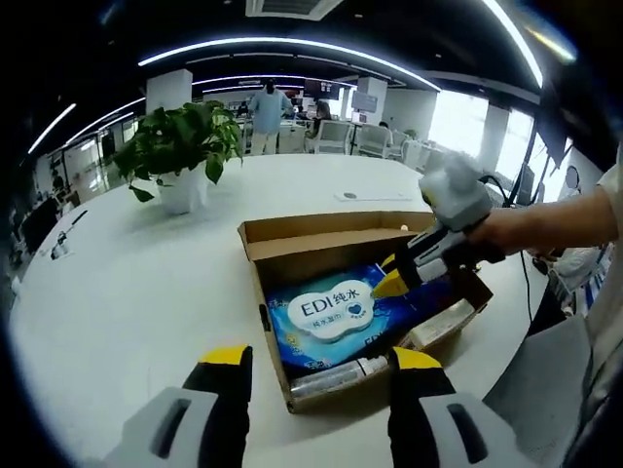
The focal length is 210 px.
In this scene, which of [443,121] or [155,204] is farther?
[443,121]

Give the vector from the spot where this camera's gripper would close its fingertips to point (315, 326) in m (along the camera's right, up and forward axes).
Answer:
(-0.003, -0.029, 0.096)

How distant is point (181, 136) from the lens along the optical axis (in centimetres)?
28.1

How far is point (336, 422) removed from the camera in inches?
6.55

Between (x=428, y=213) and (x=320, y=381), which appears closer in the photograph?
(x=320, y=381)

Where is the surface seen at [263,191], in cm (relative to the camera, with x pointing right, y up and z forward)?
(-17.4, 18.9, 58.3)

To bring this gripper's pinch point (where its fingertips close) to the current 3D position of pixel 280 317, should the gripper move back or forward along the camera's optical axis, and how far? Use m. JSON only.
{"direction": "forward", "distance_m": 0.105}

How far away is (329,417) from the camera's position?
171 millimetres

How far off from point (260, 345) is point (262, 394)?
6.5cm

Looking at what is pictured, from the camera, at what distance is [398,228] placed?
40.0 centimetres

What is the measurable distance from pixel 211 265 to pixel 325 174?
0.593m

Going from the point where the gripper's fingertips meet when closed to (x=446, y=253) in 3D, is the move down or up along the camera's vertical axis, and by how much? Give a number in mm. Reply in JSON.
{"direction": "up", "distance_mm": 51}

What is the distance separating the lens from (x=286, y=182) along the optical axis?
2.142 feet

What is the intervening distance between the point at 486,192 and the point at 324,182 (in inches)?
22.80

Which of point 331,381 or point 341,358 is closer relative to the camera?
point 331,381

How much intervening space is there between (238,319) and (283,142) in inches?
117.88

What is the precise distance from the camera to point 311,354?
199 mm

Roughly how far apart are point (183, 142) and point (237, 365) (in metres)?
0.443

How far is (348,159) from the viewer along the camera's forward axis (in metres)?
1.022

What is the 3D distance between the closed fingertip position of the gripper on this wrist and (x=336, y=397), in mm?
131

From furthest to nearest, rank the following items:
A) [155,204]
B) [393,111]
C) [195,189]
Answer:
[393,111]
[155,204]
[195,189]

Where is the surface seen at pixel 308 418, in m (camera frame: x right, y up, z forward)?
(-0.014, -0.176, 0.168)

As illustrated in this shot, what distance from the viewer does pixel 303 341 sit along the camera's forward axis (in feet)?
0.686

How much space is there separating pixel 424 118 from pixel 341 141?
3.397m

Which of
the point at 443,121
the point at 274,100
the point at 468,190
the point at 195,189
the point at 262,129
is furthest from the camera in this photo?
the point at 443,121

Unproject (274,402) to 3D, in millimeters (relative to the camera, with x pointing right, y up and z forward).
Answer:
(-52, -162, 179)

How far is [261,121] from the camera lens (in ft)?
7.187
